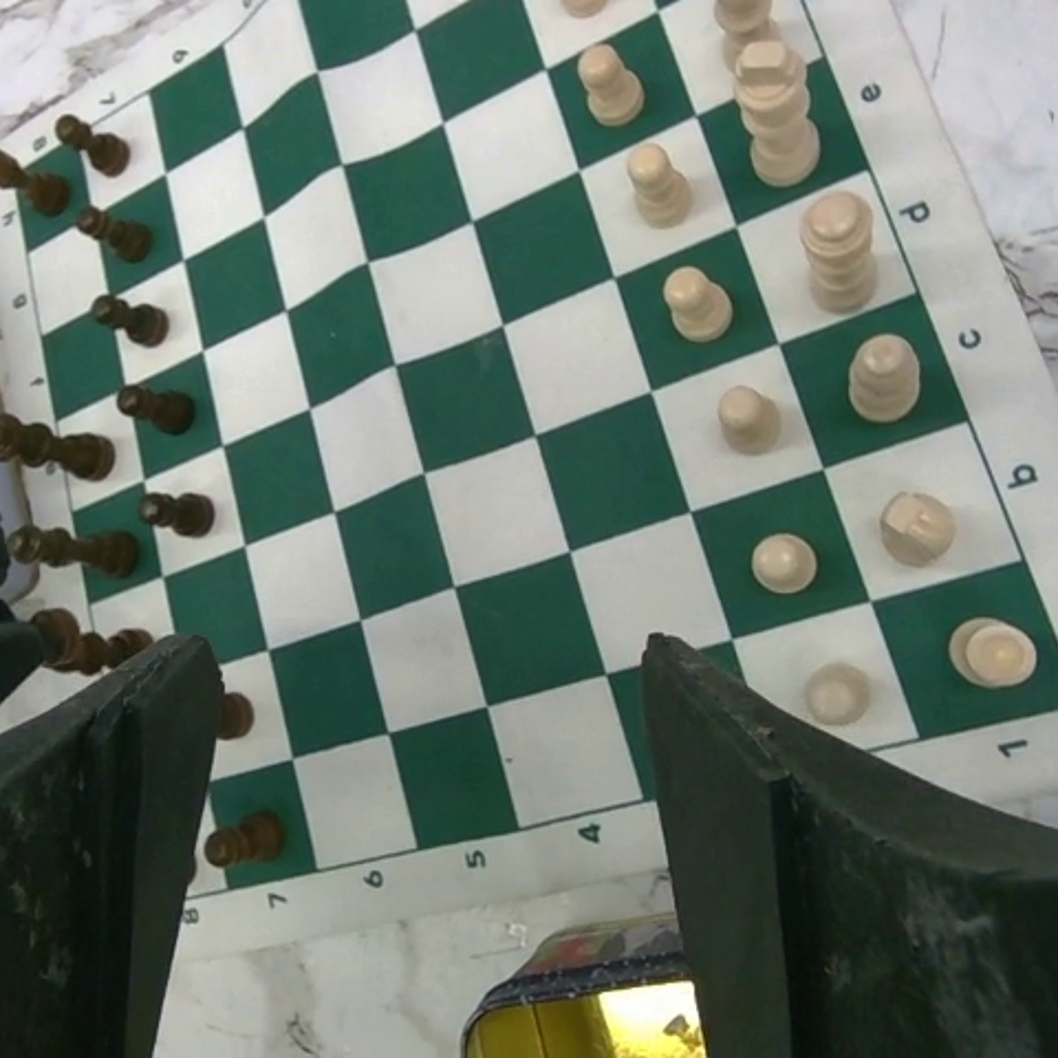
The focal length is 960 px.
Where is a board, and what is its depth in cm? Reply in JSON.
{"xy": [497, 512], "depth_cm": 29.4}
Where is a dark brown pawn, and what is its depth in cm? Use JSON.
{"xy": [106, 153], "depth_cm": 36.6}
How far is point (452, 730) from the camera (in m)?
0.293
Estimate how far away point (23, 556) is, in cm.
31.4
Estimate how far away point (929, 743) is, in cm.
24.1
